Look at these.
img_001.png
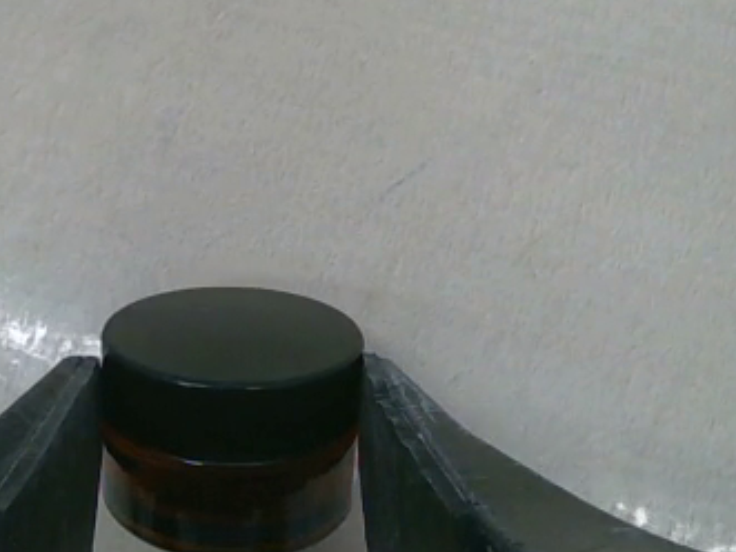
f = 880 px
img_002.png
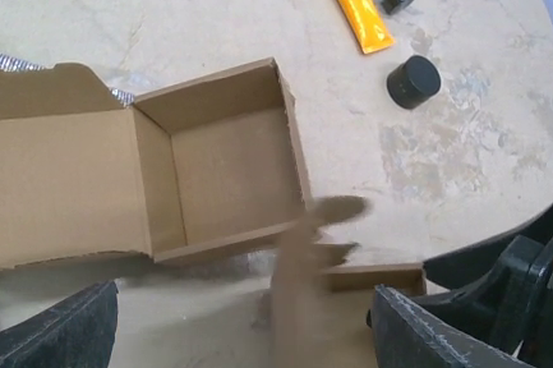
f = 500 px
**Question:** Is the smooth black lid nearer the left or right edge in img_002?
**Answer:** right

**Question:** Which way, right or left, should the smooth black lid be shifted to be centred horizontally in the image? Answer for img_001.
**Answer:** right

